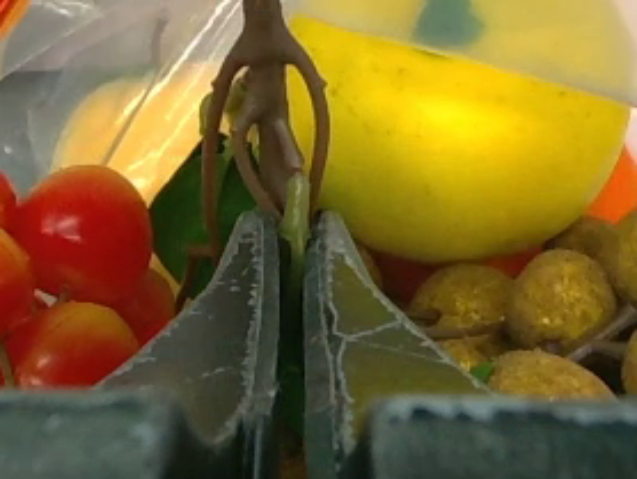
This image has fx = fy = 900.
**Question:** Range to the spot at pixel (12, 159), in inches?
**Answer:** about 10.7 in

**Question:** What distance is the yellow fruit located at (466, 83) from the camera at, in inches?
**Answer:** about 6.7 in

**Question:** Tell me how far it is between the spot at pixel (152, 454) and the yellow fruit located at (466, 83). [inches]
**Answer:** about 5.7 in

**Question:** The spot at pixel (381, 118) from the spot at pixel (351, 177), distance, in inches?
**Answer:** about 0.5 in

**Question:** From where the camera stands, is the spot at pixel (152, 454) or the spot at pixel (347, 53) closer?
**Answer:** the spot at pixel (152, 454)

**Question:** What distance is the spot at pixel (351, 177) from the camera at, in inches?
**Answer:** about 7.0 in

